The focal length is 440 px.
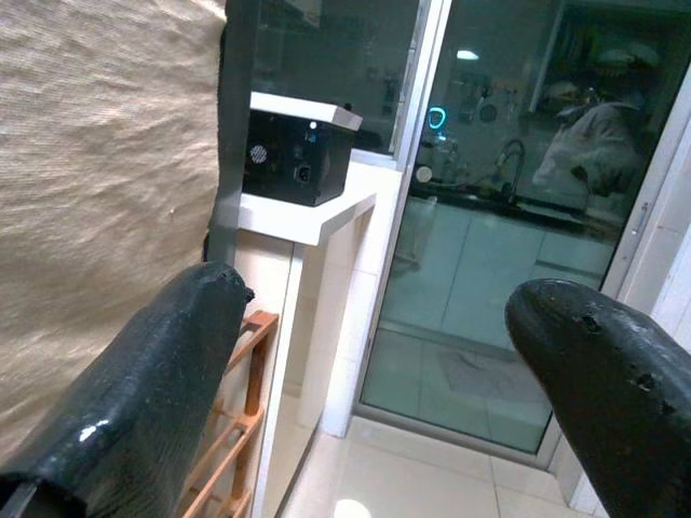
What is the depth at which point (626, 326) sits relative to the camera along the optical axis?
70mm

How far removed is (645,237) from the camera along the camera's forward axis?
0.944m

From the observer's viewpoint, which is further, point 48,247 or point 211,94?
point 211,94

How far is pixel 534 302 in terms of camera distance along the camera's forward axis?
0.090m

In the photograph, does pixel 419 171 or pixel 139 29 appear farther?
pixel 419 171

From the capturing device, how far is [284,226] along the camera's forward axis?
627 mm

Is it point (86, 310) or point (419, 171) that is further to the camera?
point (419, 171)

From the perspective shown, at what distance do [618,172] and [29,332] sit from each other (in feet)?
3.748

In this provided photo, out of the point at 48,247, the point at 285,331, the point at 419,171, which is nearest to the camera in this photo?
the point at 48,247

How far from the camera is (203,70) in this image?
36.6cm

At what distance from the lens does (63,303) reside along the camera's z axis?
27.0cm

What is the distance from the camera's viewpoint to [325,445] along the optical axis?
1.185 m

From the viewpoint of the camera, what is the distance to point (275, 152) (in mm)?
700

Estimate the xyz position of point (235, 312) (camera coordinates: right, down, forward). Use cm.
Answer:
(-2.4, 1.2, 9.5)

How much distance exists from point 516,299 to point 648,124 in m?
1.128

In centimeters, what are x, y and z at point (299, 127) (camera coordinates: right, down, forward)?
(-7.0, -20.3, 68.6)

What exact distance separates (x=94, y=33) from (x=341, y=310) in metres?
0.893

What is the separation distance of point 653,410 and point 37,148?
28.0cm

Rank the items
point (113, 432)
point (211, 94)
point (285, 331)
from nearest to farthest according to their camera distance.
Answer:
point (113, 432), point (211, 94), point (285, 331)

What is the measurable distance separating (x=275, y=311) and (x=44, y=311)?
0.432m

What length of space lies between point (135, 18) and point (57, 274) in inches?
6.69

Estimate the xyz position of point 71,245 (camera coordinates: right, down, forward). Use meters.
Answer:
(-0.167, -0.006, 0.264)

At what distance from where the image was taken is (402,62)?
3.278 ft
